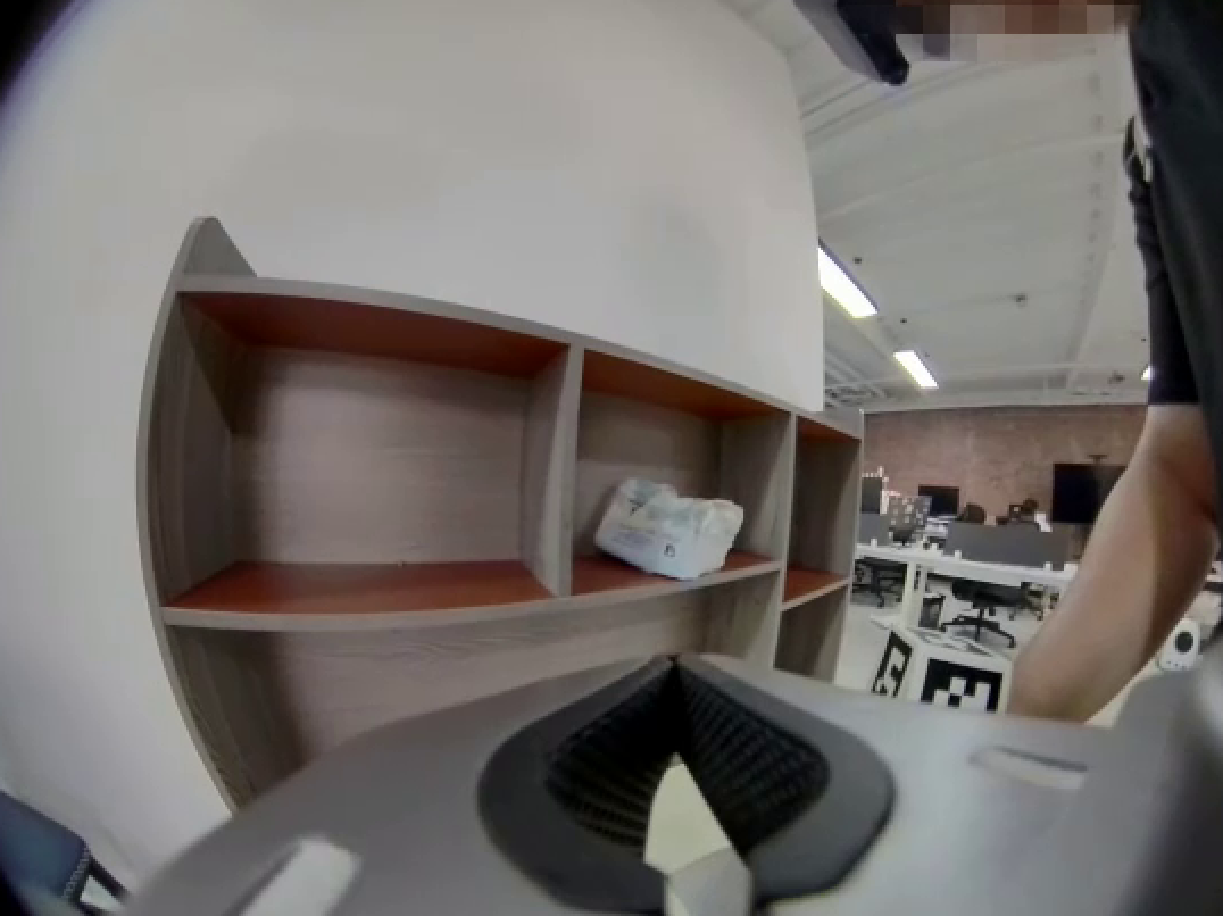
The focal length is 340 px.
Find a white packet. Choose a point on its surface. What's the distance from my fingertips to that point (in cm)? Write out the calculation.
Where the fingertips would meet: at (687, 654), depth: about 11.0 cm
White packet: at (669, 526), depth: about 35.0 cm
Forward = object depth - fingertip depth = 35.0 - 11.0 = 24.0 cm
Right of the fingertips: about -0.2 cm
Down from the fingertips: about -2.3 cm
Total distance = sqrt(forward^2 + right^2 + down^2) = sqrt(24.0^2 + (-0.2)^2 + (-2.3)^2) = 24.1 cm
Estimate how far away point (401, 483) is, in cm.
28.3
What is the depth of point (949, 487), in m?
3.920
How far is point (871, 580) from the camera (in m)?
3.439
